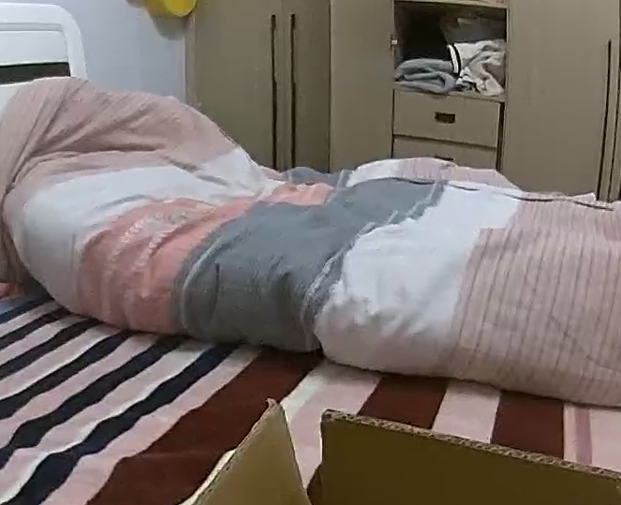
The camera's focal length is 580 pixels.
Find the real distance, not the image one, between the surface at (343, 146) and the surface at (181, 454).
(1) 1548mm (2) 567mm (3) 937mm (4) 343mm
Answer: 1
Find the real distance, not the image one, between the surface at (229, 221) and the surface at (534, 340).
(1) 416mm (2) 1997mm (3) 4376mm (4) 912mm
Answer: 1
Find the real distance, not the image one, between the surface at (210, 46) and the surface at (180, 209).
(1) 4958mm (2) 2939mm (3) 1742mm (4) 8365mm
Answer: 3
Has the surface at (180, 209) got more than 2000mm of space between it and the camera?
(1) Yes (2) No
Answer: 2
Find the distance between the surface at (343, 146) and the camera.
(1) 1268mm (2) 562mm (3) 1906mm (4) 844mm
Answer: 3
